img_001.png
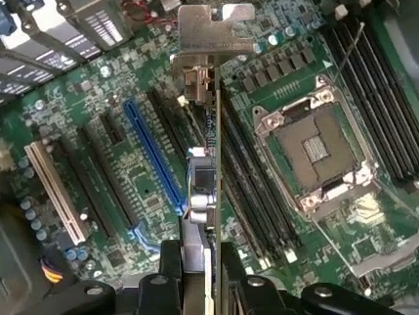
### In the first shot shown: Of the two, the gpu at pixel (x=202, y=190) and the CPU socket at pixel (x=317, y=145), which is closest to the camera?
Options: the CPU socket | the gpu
the gpu

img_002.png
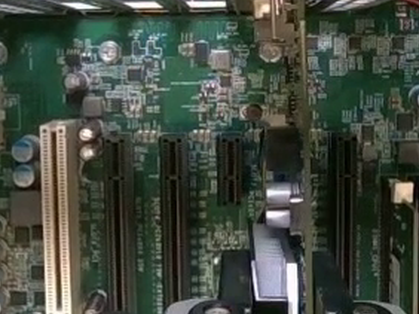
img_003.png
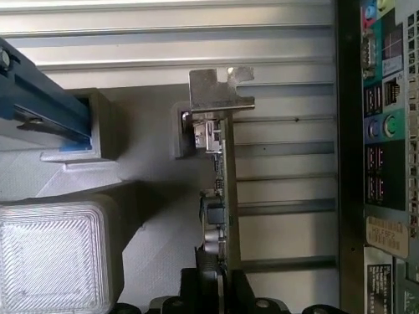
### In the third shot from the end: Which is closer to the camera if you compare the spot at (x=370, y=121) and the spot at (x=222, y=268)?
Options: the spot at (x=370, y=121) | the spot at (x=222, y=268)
the spot at (x=222, y=268)

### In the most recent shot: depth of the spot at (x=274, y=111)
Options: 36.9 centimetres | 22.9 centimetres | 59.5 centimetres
22.9 centimetres

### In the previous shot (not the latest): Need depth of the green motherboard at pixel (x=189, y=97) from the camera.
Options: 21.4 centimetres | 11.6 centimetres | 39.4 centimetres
21.4 centimetres

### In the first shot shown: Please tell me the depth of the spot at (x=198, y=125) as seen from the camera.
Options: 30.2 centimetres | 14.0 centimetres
30.2 centimetres

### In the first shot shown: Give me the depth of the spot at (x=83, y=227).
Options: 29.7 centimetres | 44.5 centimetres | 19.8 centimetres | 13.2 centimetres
29.7 centimetres

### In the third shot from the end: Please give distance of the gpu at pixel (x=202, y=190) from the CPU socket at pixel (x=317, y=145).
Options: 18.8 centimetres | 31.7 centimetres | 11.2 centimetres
18.8 centimetres

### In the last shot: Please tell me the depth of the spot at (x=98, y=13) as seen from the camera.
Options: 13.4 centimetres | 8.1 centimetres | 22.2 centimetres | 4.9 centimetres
22.2 centimetres

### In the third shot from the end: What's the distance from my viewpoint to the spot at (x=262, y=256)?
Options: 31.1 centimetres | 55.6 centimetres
31.1 centimetres

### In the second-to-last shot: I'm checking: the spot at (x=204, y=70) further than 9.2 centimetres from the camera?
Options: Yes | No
Yes

